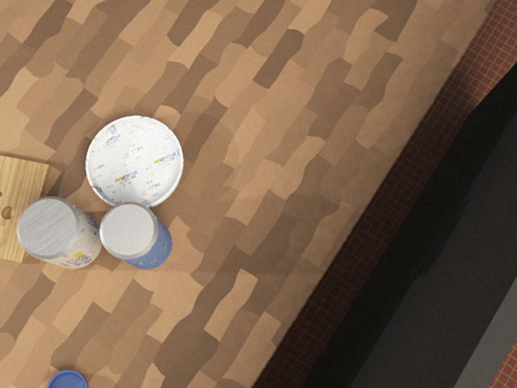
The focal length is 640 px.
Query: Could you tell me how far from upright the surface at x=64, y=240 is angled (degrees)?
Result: 90
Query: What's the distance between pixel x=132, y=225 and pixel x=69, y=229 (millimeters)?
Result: 75
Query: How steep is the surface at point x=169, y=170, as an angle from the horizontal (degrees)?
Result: 0
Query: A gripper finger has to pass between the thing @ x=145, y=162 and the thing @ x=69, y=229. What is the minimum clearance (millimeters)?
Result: 27
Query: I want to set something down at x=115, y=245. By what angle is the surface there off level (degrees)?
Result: 1
